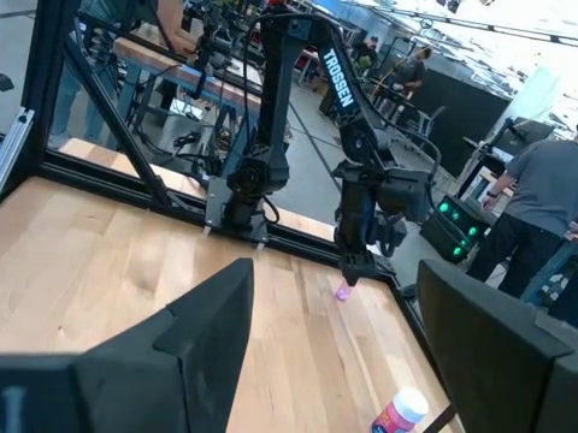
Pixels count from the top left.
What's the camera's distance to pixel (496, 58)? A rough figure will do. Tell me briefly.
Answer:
Maybe 462 cm.
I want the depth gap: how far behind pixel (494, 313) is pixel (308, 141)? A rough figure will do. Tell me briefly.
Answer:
494 cm, approximately.
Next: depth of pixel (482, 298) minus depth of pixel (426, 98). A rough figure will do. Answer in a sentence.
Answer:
I'd say -504 cm.
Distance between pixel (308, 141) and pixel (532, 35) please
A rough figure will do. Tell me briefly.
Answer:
About 277 cm.
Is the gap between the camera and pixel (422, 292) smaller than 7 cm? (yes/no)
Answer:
No
